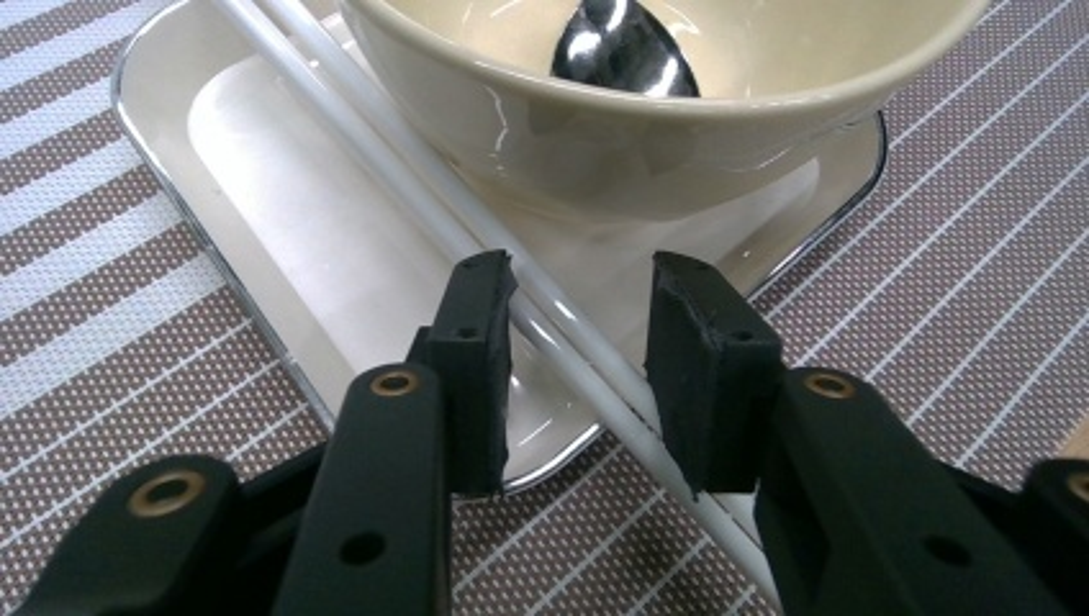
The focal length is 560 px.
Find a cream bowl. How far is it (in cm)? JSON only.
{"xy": [669, 116], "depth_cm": 7.2}
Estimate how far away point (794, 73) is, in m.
0.129
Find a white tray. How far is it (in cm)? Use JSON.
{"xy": [296, 242], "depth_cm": 13.6}
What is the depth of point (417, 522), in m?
0.052
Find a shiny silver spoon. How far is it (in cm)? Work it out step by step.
Position in the image: (622, 50)
Opposite edges: (561, 36), (678, 53)
Apparent size = √((678 - 561)² + (53 - 36)²) = 118 px
Real size ≈ 2.8 cm
Depth = focal length · real size / apparent size = 560 · 2.8 / 118 = 13.3 cm
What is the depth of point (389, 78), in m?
0.093
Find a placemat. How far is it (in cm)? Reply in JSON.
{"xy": [116, 373], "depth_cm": 12.4}
